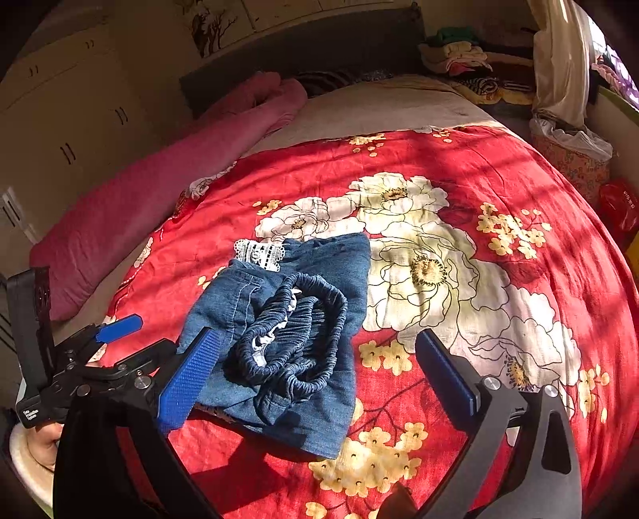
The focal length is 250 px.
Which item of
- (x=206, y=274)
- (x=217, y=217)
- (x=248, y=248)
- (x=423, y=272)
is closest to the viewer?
(x=423, y=272)

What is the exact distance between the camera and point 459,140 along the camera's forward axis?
416mm

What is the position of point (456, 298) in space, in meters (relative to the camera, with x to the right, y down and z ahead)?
(0.134, 0.034, 0.207)

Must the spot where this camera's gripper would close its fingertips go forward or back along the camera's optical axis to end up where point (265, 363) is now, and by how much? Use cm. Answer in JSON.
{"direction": "forward", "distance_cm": 3.1}

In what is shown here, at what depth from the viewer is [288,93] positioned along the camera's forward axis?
113.7 centimetres

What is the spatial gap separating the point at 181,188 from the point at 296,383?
67.1 cm

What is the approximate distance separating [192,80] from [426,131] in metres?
2.34

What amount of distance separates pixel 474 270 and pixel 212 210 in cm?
48.7

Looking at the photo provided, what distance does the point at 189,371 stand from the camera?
0.08 metres

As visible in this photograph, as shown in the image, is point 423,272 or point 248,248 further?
point 248,248

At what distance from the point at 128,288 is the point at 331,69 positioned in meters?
1.90

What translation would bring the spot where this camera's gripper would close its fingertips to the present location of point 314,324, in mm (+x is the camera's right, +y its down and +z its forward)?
(-3, 15, 69)

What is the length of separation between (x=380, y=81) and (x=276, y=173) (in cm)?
128.1

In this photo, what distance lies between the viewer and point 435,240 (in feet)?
0.88

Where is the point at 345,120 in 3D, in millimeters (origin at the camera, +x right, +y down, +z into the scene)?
(95, -480, 721)

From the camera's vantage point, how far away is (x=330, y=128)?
27.23 inches

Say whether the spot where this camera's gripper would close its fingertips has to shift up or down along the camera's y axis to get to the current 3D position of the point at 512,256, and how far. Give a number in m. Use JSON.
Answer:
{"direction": "up", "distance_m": 0.043}

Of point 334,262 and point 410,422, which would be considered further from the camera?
point 334,262

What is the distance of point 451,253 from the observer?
24.9 cm

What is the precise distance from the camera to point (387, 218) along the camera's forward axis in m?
0.32

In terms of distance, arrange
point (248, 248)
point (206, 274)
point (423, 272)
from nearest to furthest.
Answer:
point (423, 272), point (248, 248), point (206, 274)

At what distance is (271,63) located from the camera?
148.0 centimetres

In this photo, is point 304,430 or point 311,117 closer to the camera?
point 304,430

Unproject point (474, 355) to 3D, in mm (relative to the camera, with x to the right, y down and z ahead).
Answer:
(132, 78, 164)

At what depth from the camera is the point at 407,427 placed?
14.9cm

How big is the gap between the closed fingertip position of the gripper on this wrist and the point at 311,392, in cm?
6.0

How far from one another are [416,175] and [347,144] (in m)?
0.22
